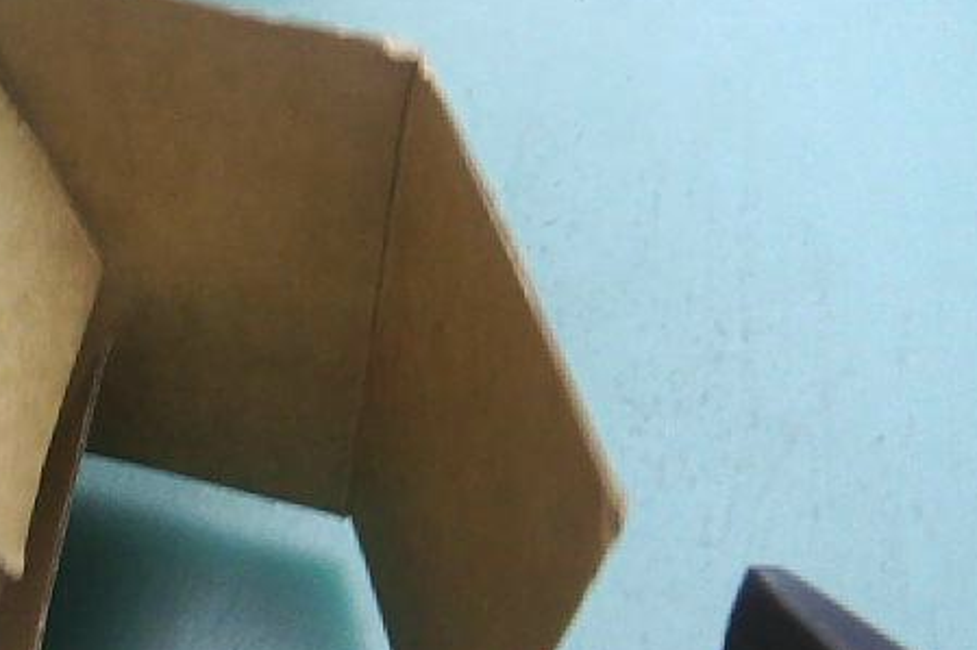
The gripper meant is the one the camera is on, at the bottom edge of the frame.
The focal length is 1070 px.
**Question:** fingertips to the box @ (x=209, y=309), forward component along the tool axis only?
**Answer:** About 16.0 cm along the axis.

**Question:** how far left or right do the fingers have to go to be in line with the box @ (x=209, y=309)
**Answer:** Approximately 3.7 cm left.

